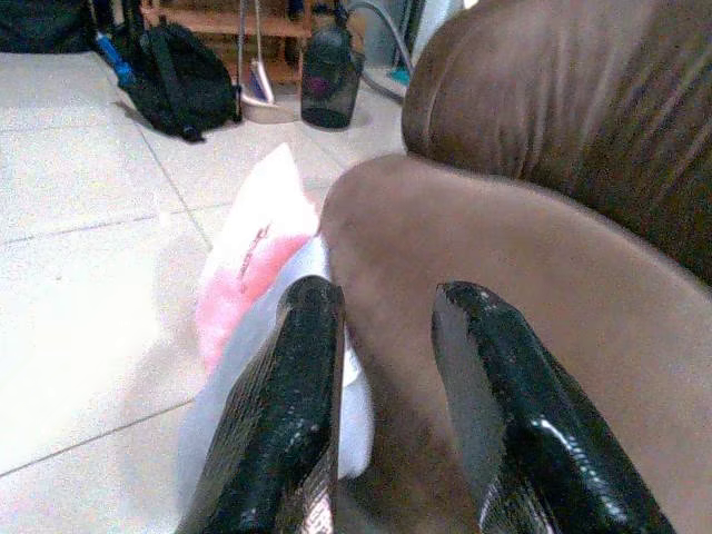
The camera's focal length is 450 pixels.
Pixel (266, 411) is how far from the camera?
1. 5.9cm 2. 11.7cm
1.
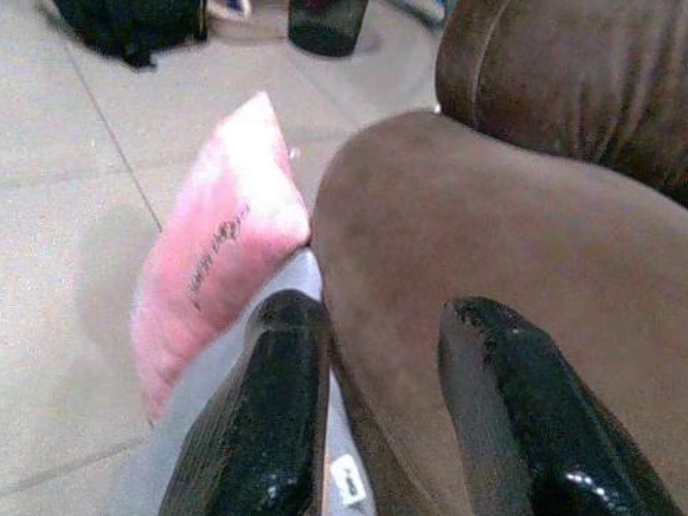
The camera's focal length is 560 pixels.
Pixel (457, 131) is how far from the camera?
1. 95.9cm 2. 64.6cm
2.
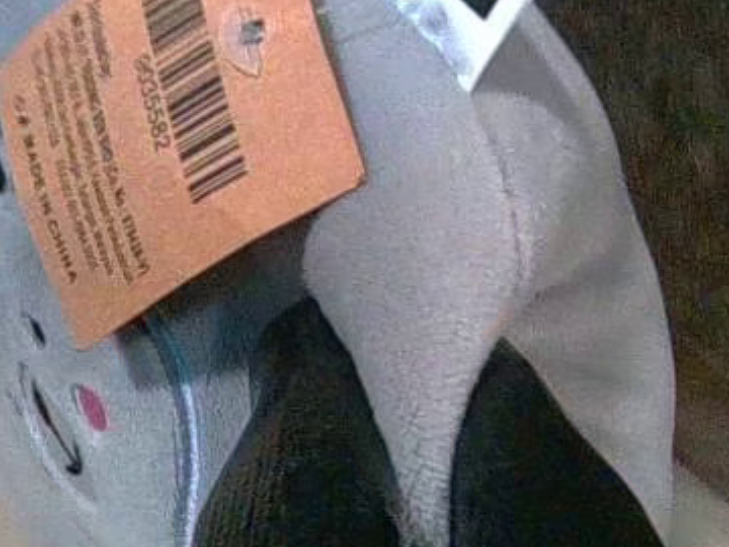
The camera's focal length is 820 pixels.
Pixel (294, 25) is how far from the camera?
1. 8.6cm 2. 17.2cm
1.
